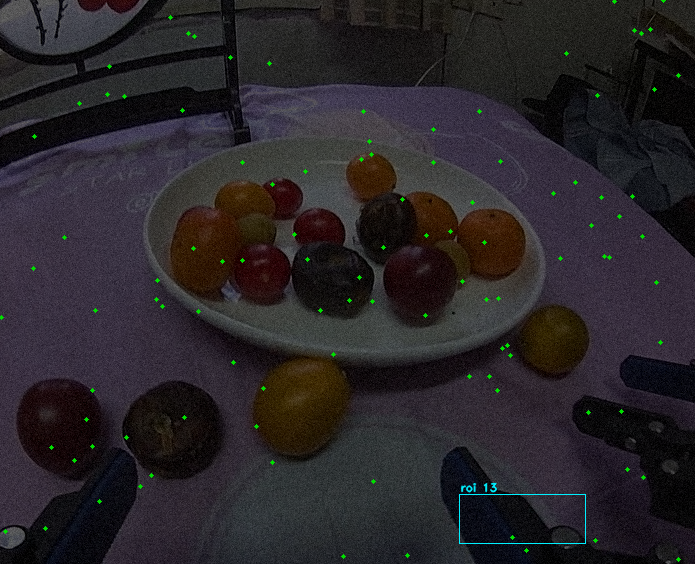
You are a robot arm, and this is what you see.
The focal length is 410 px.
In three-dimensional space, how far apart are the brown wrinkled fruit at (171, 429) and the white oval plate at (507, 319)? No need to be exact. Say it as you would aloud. six inches
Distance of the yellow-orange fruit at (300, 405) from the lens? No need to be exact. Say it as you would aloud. six inches
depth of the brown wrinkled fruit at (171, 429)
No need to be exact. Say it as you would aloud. six inches
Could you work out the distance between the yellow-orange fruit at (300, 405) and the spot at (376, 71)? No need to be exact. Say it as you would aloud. forty-five inches
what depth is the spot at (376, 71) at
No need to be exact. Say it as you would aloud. forty-two inches
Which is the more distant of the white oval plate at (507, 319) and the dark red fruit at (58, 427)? the white oval plate
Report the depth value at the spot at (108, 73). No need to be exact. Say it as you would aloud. fourteen inches
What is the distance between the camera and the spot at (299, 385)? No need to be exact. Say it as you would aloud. six inches
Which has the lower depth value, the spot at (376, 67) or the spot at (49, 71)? the spot at (49, 71)
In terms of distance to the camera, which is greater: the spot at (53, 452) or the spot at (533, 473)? the spot at (533, 473)
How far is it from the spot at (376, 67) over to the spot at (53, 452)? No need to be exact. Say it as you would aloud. forty-seven inches
